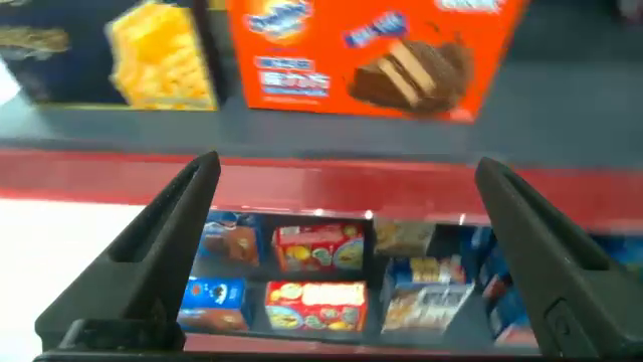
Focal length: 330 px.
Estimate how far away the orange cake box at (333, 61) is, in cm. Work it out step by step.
Real span ~ 16.8 cm
Opposite edges: (238, 61), (500, 61)
Span in pixels = 500 - 238 = 262 px
Depth = focal length * real span / span in pixels = 330 * 16.8 / 262 = 21.2 cm
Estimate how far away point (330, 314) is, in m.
0.457
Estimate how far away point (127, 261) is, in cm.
8.1
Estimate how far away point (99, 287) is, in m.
0.072
